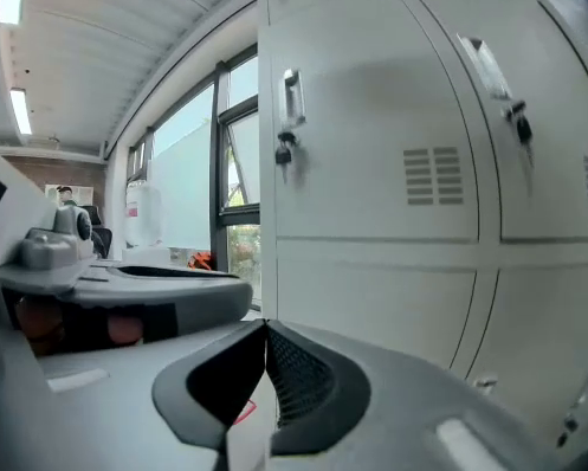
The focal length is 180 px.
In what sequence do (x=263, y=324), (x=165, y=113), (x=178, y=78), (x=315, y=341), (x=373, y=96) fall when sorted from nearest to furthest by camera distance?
(x=315, y=341), (x=263, y=324), (x=373, y=96), (x=178, y=78), (x=165, y=113)

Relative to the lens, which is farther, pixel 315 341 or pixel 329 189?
pixel 329 189

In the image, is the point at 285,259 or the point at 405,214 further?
the point at 285,259

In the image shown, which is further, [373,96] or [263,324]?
[373,96]

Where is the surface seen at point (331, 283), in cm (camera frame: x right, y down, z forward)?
(4.6, 5.7, 21.1)

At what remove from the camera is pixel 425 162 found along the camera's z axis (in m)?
0.16

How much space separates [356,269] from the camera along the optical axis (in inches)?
7.78

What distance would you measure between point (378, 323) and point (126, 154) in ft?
12.22

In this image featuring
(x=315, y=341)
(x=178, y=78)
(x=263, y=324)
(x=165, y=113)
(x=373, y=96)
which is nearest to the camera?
(x=315, y=341)

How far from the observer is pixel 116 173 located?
77.35 inches

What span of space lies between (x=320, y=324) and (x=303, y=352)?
0.17 metres

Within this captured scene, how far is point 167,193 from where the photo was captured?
5.215 feet

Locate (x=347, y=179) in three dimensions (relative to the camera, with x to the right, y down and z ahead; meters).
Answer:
(0.061, -0.063, 0.195)

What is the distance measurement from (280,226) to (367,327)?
0.17 m

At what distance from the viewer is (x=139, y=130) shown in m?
1.76

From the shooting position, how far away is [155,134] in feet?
5.73

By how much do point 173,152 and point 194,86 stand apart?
2.369 ft

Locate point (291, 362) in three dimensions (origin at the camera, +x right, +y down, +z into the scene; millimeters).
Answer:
(0, 63, 78)

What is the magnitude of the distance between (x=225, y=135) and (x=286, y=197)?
1312 mm

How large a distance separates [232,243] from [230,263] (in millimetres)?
160

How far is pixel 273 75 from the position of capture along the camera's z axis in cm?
22.8

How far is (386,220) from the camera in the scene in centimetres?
18.1

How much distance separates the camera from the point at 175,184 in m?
1.50
